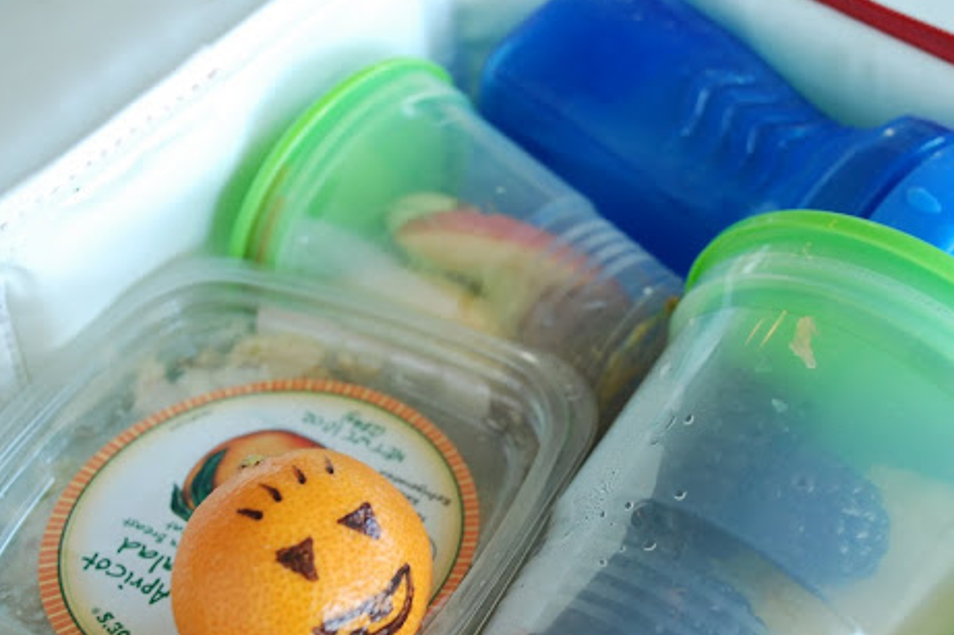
Query: How wide do my fingers need to spread to hold the apple slice at <491, 257>?
Result: It's about 2.0 cm across.
Query: Tell me how far into the scene the blue water bottle at <754, 143> sits, measured from the camera.
Result: 51.4 cm or so.
Query: Estimate the distance that separates the clementine with drawn face at <301, 578> and the blue water bottle at <754, 143>.
Result: I'd say 18.4 cm.
Query: Where along the depth axis is the clear plastic container at <172, 439>, counting from the camera?
Result: Its depth is about 48.6 cm.
